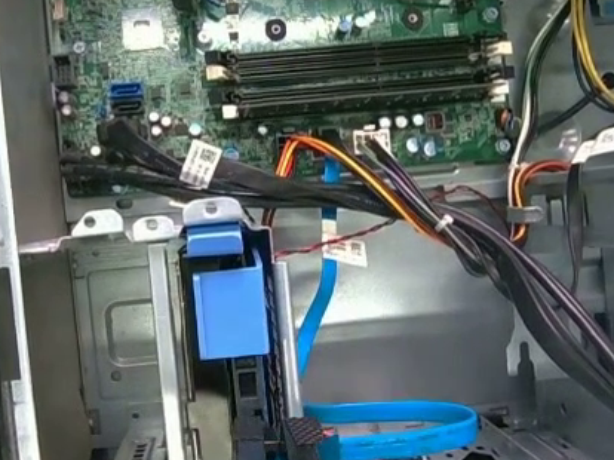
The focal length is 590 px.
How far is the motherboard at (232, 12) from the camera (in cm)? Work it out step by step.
Real size ~ 24.2 cm
Edge pixels: (49, 12), (500, 12)
Size in pixels = 500 - 49 = 451 px
Distance = focal length * real size / size in pixels = 590 * 24.2 / 451 = 31.7 cm
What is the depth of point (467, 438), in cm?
18.6
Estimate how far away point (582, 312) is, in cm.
23.3
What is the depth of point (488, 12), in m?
0.318
